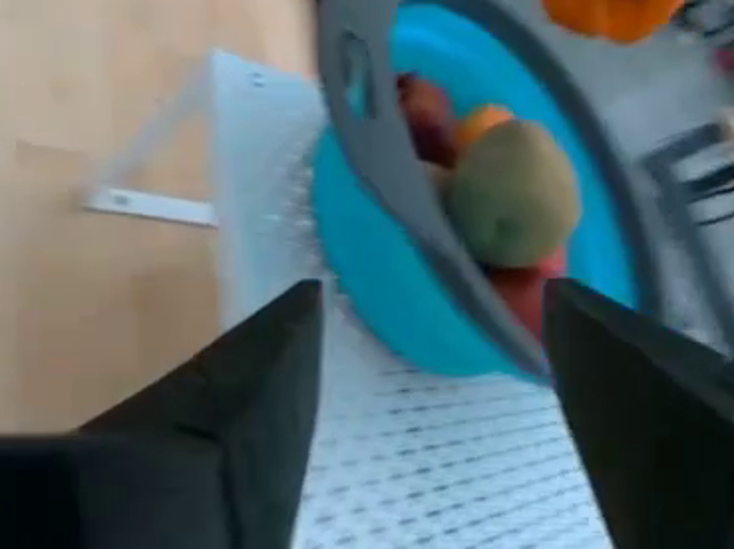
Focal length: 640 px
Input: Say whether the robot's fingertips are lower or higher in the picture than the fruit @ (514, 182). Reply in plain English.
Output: The robot's fingertips are lower in the picture.
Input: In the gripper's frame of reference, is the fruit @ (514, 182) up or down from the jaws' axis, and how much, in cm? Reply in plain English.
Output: It's 2.0 cm down in the gripper's frame.
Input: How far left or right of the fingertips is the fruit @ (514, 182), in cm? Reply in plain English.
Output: About 4.0 cm to the right.
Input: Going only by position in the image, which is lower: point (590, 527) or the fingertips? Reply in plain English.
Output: Point (590, 527) is lower in the image.
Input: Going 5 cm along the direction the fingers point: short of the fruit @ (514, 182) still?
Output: yes
